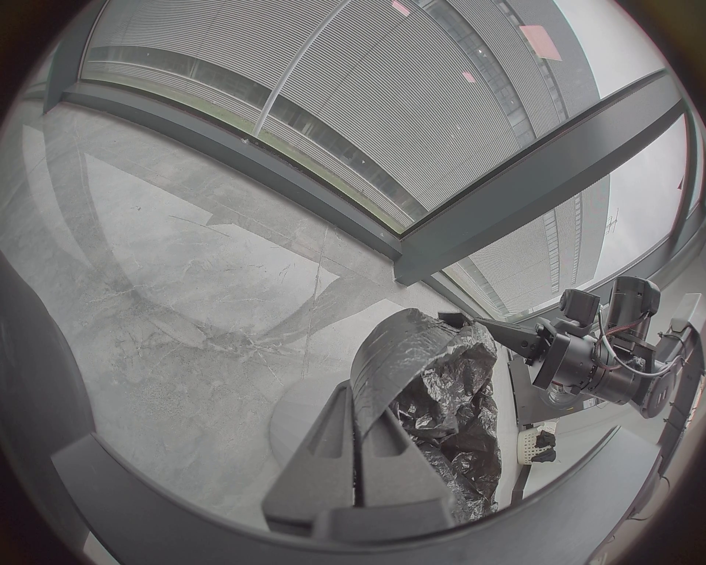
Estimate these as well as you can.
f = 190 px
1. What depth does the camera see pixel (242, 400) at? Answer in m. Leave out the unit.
0.221
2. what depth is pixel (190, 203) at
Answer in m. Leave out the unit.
0.275
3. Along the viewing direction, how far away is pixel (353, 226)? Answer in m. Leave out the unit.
0.527
